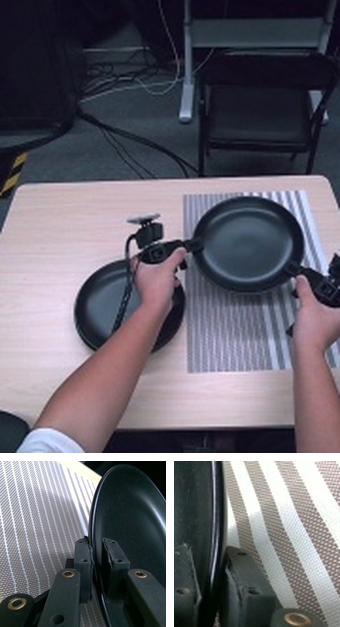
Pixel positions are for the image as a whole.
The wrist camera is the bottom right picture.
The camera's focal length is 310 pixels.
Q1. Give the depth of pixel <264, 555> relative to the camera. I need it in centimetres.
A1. 21.6 centimetres.

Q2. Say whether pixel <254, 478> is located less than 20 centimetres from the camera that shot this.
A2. No.

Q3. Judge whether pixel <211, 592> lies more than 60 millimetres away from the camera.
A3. Yes.

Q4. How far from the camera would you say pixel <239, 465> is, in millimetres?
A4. 264 millimetres.

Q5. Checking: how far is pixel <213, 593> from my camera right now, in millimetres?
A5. 88 millimetres.

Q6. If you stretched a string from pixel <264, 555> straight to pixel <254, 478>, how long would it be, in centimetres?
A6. 6.8 centimetres.

